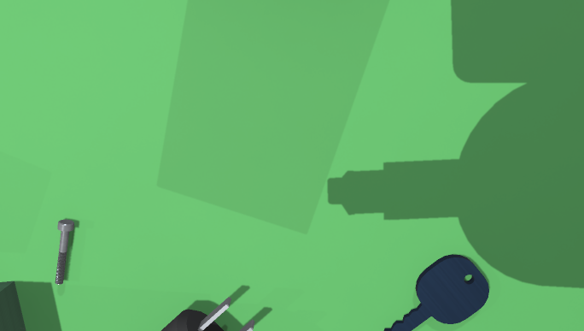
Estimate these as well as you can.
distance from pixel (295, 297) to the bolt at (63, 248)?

9.2 cm

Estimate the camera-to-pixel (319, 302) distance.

20.6 cm

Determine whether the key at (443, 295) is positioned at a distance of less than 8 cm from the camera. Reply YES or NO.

NO

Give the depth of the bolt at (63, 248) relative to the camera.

20.0 cm

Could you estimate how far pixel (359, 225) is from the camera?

19.9 cm

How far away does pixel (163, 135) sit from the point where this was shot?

19.5 cm

